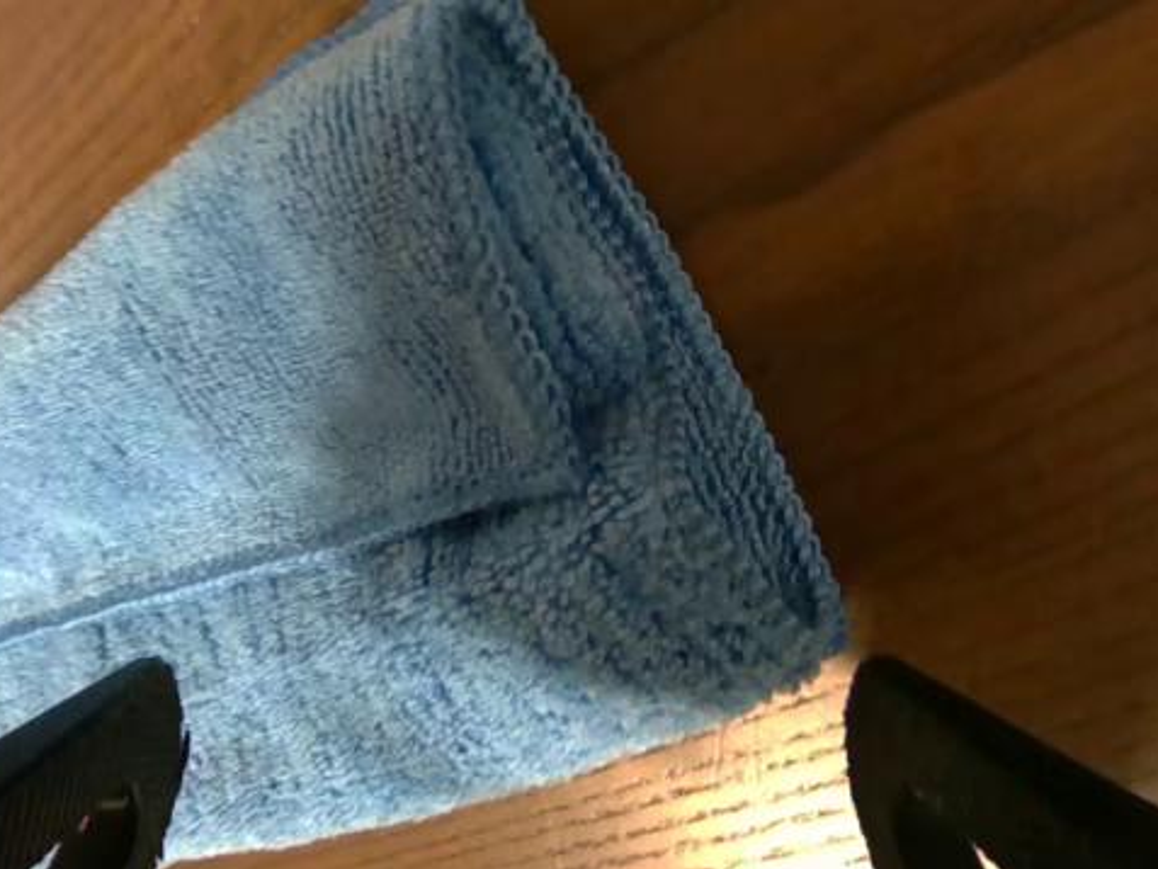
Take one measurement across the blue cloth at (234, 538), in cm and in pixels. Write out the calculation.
Real size: about 10.3 cm
Endpoints: (84, 239), (377, 823)
Size in the image = sqrt((377 - 84)^2 + (823 - 239)^2) = 653 px
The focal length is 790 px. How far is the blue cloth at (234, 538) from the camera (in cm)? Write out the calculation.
Distance = focal length * real size / size in the image = 790 * 10.3 / 653 = 12.5 cm
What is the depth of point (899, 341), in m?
0.098
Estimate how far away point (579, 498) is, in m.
0.096
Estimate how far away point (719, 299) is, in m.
0.107
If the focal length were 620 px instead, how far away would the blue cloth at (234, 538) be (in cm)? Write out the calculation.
Distance = focal length * real size / size in the image = 620 * 10.3 / 653 = 9.8 cm
